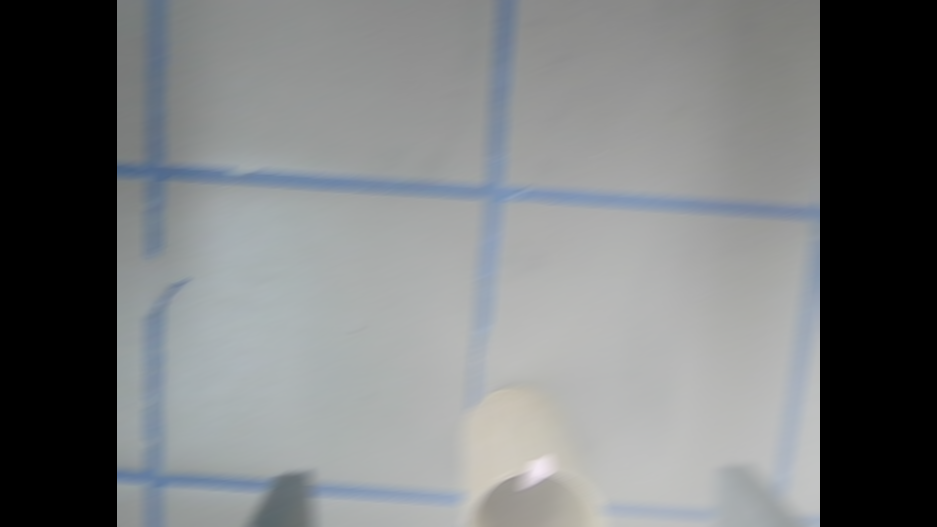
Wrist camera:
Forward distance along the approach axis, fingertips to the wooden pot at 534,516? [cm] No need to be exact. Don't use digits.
Twenty-eight centimetres.
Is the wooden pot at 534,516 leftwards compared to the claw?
No.
